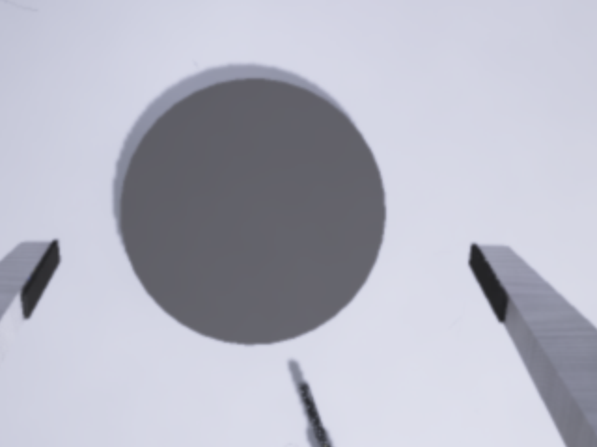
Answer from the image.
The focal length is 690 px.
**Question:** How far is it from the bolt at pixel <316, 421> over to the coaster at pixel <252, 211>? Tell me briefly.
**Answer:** About 7.5 cm apart.

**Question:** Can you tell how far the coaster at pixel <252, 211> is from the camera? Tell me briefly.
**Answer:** Around 23.9 cm.

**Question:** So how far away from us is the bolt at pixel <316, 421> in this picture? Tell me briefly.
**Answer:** Roughly 24.4 cm from the viewpoint.

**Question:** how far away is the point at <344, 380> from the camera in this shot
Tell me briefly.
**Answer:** 25.1 cm.

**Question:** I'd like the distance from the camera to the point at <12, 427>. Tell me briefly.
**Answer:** The camera is 23.6 cm from the point at <12, 427>.

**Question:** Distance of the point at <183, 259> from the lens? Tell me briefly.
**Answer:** Approximately 23.6 cm.

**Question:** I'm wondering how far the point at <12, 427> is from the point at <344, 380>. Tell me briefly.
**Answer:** approx 11.3 cm

